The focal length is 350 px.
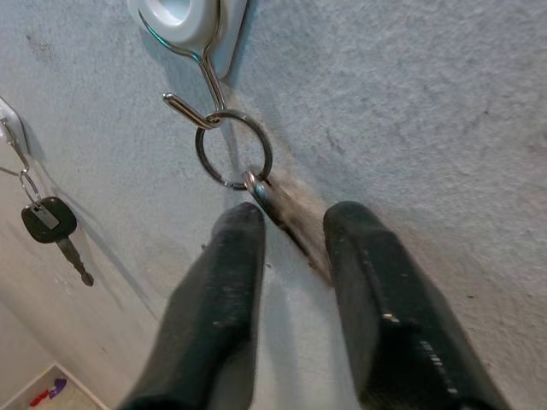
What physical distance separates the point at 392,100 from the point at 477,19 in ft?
0.075

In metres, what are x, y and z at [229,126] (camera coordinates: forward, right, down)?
(0.121, -0.015, -0.024)

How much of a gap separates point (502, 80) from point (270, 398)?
0.757 ft

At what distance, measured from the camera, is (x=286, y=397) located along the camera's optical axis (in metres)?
0.211

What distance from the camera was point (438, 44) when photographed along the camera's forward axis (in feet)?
0.235

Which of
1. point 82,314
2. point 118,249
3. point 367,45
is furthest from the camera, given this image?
point 82,314

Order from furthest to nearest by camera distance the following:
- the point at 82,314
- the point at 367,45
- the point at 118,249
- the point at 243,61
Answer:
the point at 82,314 > the point at 118,249 > the point at 243,61 > the point at 367,45

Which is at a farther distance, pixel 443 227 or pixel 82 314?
pixel 82 314

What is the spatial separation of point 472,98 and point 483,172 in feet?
0.058

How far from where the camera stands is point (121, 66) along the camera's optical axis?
140mm

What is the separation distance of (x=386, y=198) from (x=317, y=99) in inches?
1.36

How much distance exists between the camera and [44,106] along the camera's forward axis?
20.4 cm

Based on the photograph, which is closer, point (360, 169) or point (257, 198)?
point (360, 169)

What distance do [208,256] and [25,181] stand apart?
0.309 m

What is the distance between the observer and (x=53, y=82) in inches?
7.14

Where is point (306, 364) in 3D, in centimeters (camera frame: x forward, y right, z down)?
(17.6, 1.8, 8.9)

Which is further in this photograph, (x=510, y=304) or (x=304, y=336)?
(x=304, y=336)

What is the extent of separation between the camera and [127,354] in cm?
44.2

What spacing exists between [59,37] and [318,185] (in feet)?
0.457

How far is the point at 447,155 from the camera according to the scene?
82 mm

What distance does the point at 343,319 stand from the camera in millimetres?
97

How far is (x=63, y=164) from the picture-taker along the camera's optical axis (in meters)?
0.233

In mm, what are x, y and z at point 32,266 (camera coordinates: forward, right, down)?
(520, -369, 112)
